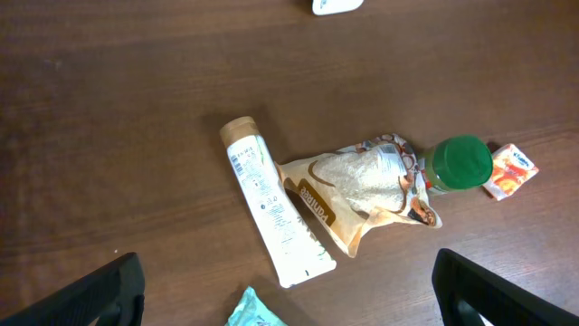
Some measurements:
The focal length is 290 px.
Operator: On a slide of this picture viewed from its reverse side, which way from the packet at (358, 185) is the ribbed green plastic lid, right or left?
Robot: left
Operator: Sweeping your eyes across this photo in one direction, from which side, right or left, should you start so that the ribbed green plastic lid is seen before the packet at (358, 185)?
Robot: right
